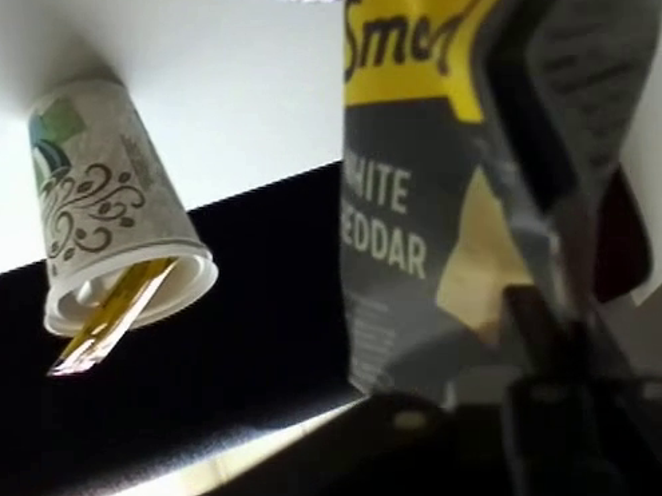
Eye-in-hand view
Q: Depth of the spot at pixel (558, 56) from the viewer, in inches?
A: Close to 5.5 in.
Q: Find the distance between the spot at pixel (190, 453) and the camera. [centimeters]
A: Close to 114.7 cm.
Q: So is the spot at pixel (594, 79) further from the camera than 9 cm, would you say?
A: Yes.
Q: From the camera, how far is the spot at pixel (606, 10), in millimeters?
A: It's 137 mm away.
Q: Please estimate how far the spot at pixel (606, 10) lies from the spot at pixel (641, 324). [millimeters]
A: Estimated: 1213 mm.
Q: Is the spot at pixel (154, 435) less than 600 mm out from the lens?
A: No.
